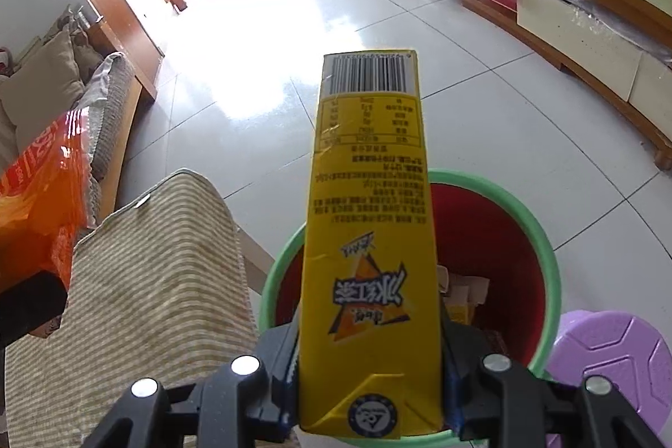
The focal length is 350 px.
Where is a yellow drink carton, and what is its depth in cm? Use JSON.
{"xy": [371, 252], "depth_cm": 9.3}
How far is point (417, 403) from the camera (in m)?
0.076
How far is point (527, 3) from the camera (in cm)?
86.9
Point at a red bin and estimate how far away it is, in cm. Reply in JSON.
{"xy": [493, 247], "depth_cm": 32.8}
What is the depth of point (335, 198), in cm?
10.0
